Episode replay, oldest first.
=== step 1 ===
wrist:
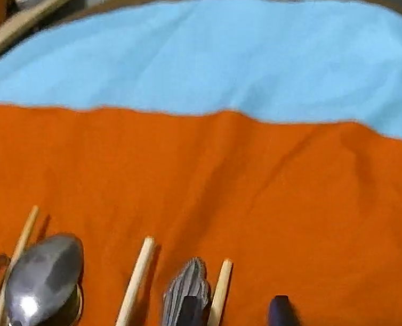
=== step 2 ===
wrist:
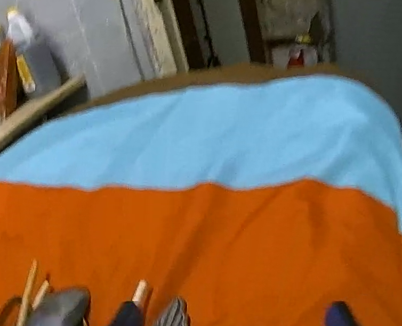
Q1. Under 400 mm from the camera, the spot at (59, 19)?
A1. no

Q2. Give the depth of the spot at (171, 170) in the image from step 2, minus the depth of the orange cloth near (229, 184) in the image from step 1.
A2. 104 mm

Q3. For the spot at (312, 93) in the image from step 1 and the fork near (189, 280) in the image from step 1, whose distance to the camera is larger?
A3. the spot at (312, 93) in the image from step 1

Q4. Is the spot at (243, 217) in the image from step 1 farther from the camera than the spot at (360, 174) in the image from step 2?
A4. no

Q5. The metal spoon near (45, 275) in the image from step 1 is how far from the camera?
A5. 138 mm

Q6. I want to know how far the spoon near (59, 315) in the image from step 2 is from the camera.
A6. 165 mm

